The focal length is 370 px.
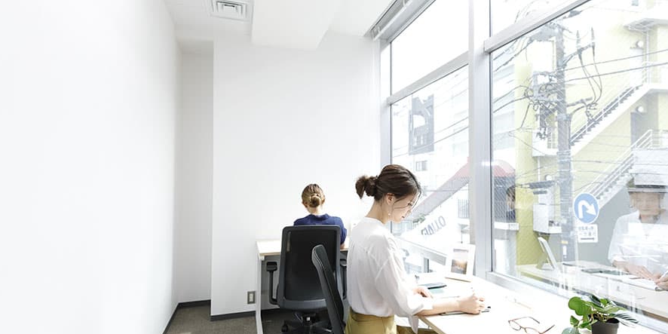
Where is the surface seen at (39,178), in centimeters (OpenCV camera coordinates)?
(-92, 4, 122)

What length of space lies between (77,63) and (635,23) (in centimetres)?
219

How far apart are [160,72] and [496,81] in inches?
96.6

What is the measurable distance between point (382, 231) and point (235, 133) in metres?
2.53

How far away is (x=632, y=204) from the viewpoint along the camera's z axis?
1.41 m

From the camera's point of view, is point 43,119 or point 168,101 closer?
point 43,119

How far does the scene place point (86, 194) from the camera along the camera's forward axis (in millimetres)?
1558

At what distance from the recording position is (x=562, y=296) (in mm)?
1714

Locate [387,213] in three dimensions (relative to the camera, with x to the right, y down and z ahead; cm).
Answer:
(23, 20, 158)

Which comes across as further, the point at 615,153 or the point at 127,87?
the point at 127,87

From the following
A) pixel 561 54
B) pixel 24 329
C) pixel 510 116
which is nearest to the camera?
pixel 24 329

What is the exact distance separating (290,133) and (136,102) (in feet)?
5.51

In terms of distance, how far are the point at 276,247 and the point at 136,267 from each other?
46.4 inches

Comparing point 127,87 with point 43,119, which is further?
point 127,87

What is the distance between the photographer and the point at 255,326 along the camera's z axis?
11.0 ft

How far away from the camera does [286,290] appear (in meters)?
2.68

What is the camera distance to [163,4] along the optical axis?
3166 mm

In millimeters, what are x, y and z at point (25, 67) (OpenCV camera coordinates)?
(-900, -290, 1143)

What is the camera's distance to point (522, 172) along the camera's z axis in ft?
6.60

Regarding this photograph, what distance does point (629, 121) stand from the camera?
143 centimetres

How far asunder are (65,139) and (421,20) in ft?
9.40

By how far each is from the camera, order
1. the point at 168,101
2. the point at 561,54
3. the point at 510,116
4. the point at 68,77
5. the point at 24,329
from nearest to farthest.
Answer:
the point at 24,329 < the point at 68,77 < the point at 561,54 < the point at 510,116 < the point at 168,101

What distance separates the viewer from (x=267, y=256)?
11.0 feet
